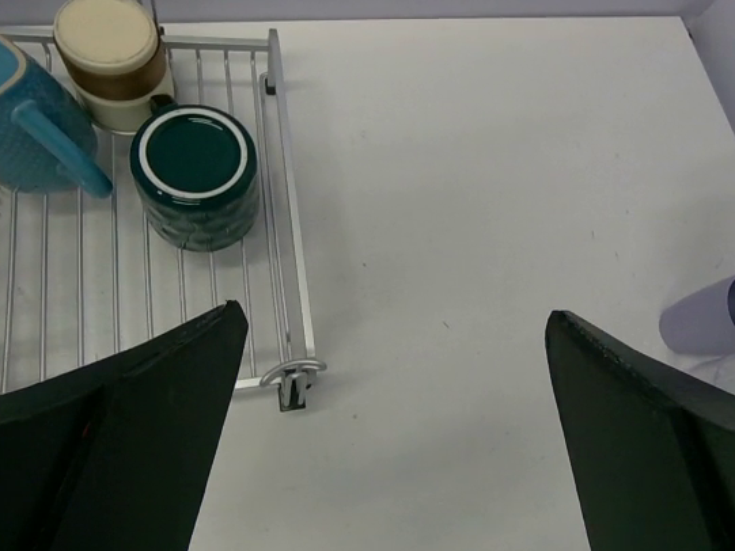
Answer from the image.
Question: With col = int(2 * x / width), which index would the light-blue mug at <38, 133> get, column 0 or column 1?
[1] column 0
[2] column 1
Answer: [1] column 0

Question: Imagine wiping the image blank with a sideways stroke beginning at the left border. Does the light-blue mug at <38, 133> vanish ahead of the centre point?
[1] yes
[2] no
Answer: [1] yes

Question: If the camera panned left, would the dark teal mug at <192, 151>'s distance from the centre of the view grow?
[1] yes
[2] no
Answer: [2] no

